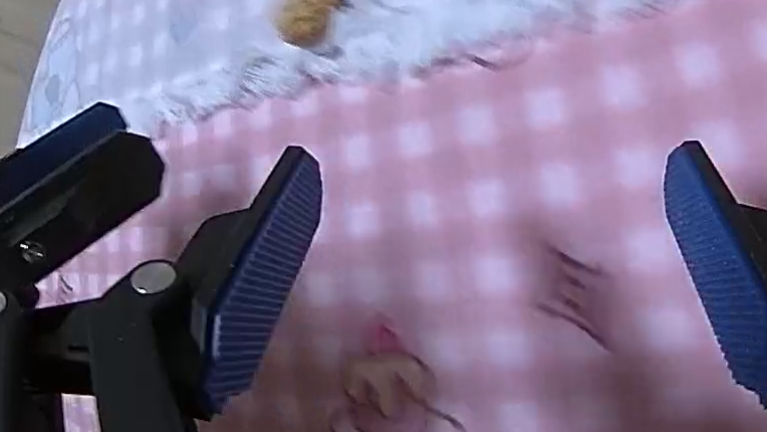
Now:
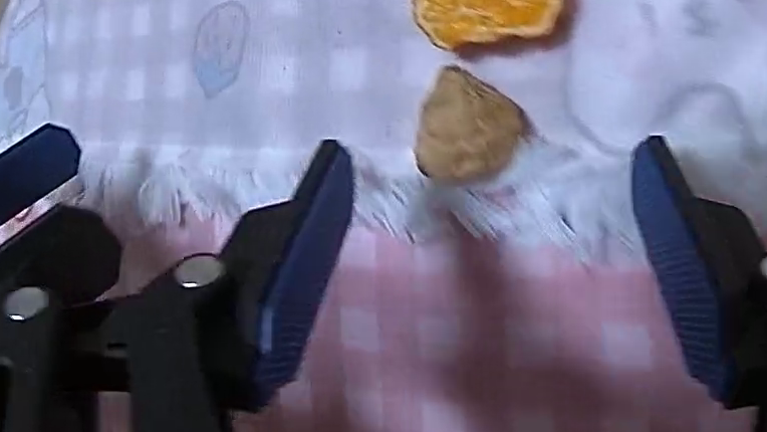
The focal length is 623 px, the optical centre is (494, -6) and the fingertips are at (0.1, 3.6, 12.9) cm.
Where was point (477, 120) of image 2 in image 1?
out of view
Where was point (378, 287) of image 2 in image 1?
[271, 136]
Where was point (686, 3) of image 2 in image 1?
out of view
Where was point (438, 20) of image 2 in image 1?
out of view
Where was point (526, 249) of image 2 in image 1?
[347, 82]
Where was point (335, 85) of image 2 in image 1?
[249, 15]
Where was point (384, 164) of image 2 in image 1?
[272, 51]
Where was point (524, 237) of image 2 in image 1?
[345, 74]
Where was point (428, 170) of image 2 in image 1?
[287, 38]
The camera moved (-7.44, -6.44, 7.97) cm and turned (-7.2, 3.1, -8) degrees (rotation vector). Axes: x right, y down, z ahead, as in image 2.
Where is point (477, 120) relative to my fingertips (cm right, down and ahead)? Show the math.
In image 1: out of view, so can't triangulate
Depth: about 13.9 cm
Right of the camera = (x - centre x) * depth / focal length = (477 - 494) * 13.9 / 623 = -0.4 cm
Down from the camera = (y - centre y) * depth / focal length = (120 - (-6)) * 13.9 / 623 = 2.8 cm
Offset = (right, down, depth) - fingertips = (-0.4, 2.8, 13.9) - (0.1, 3.6, 12.9) = (-0.5, -0.8, 1.0) cm
Between the fingers? maybe
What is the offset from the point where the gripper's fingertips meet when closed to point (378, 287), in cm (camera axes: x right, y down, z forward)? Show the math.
In image 1: (271, 136)
Lens distortion: significant, but it mostly cancels in the depth
With the camera's turn undone = (271, 136) rotated by (7.2, -3.1, 8) degrees = (224, 23)
Shift in y = 23 - 287 = -264 px
Pixels from centre = 23 - (-6) = 29 px
Depth = (focal length * move down - pixels from centre * move ahead) / shift = (623 * (-6.44) - 29 * 7.97) / (-264) = (-4012.12 - 231.13) / (-264) = -4243.25 / (-264) = 16.1 cm
Right of the camera: about -3.3 cm
Down from the camera: about 8.4 cm
Offset = (right, down, depth) - fingertips = (-3.3, 8.4, 16.1) - (0.1, 3.6, 12.9) = (-3.4, 4.8, 3.2) cm
Between the fingers? no
